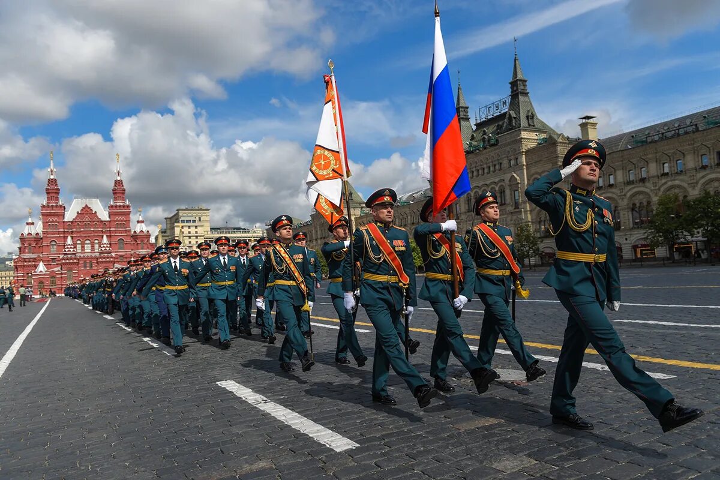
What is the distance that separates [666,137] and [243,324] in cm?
4676

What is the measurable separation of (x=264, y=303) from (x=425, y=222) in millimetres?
3755

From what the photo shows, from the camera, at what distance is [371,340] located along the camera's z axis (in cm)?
1030

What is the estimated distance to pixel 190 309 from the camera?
538 inches

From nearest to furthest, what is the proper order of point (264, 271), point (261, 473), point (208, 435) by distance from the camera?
point (261, 473) → point (208, 435) → point (264, 271)

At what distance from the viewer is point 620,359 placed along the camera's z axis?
4.04 meters

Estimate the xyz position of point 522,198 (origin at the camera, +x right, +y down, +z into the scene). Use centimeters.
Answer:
(1777, -456, 6075)

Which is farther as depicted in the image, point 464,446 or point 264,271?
point 264,271

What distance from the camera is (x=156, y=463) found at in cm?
435

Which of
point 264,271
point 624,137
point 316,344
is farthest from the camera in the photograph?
point 624,137

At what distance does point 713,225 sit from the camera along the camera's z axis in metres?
38.6

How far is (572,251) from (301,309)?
4.41 metres

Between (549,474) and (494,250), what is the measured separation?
10.1 feet

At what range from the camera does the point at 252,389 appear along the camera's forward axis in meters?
6.75

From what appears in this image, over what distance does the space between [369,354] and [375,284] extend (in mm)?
3346

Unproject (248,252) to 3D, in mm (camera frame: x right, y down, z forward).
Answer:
(-3032, 350, 15039)

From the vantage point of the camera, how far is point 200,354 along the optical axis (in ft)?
32.8

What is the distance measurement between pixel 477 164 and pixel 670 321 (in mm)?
58762

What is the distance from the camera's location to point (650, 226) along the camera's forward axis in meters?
43.0

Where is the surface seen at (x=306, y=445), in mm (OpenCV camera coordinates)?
(-430, 1665, 4496)

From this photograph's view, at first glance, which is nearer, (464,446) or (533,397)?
(464,446)

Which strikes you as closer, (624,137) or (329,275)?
(329,275)

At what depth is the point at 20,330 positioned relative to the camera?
19.8m
